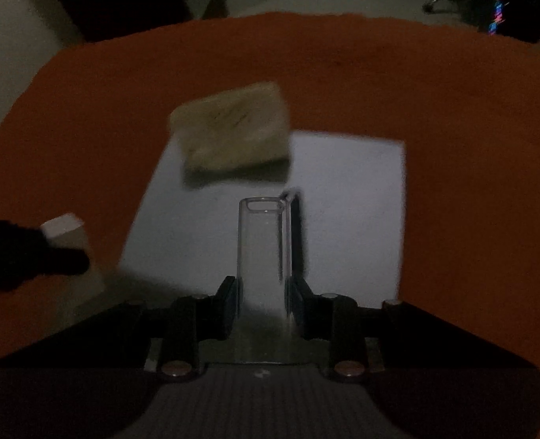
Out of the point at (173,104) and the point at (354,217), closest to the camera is the point at (354,217).
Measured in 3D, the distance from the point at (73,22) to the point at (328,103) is 147 centimetres.
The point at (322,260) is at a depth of 33 centimetres.
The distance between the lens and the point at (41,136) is 58 centimetres.
